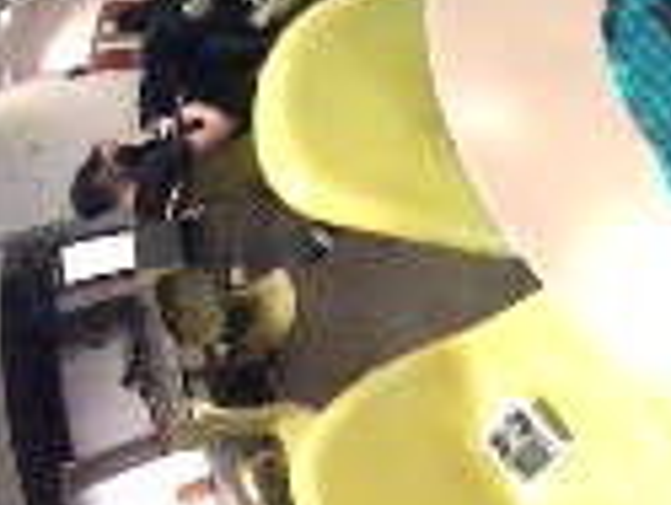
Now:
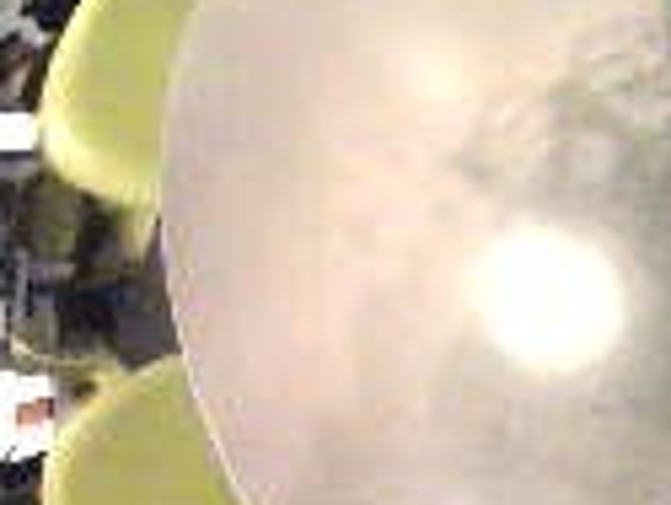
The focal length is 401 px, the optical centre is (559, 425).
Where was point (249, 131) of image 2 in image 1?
[567, 153]
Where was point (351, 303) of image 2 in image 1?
[654, 205]
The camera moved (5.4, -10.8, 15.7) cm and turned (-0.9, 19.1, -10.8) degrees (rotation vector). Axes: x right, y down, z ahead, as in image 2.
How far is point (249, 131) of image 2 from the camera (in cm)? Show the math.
In image 1: (567, 153)
Lens distortion: too large to triangulate
Depth ~ 8.4 cm
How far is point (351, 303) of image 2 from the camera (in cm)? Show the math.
In image 1: (654, 205)
Lens distortion: too large to triangulate
Depth ~ 8.5 cm
